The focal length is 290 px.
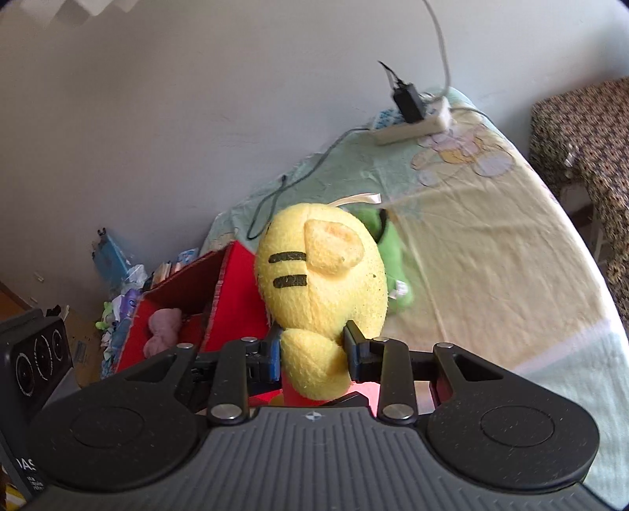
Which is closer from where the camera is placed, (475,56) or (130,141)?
(475,56)

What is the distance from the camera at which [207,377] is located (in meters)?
0.08

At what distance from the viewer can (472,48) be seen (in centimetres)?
49.9

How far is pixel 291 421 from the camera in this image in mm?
55

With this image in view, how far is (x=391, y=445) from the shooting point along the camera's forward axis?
0.05 meters

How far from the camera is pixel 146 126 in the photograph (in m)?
0.68

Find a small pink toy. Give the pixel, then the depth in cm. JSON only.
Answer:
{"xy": [161, 330], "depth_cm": 48.2}

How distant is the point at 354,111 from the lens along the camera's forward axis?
661 mm

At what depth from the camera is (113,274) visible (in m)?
1.01

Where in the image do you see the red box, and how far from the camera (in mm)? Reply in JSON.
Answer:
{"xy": [228, 298], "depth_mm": 353}

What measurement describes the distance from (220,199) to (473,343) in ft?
2.65

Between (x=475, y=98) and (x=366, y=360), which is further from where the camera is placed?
(x=475, y=98)

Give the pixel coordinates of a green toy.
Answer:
(387, 251)

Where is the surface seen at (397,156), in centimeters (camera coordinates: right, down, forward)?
(15.6, -19.5, 52.7)

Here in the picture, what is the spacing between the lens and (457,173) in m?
0.41

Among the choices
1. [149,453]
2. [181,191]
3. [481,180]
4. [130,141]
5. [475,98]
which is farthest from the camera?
[181,191]

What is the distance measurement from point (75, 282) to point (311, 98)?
1.58 metres

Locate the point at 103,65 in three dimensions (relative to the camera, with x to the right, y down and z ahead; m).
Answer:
(-0.584, -0.528, 0.510)

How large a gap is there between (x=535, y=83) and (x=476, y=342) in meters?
0.75

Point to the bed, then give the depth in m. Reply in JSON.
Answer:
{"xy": [491, 251], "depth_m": 0.305}

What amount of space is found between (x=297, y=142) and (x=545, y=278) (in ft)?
2.16
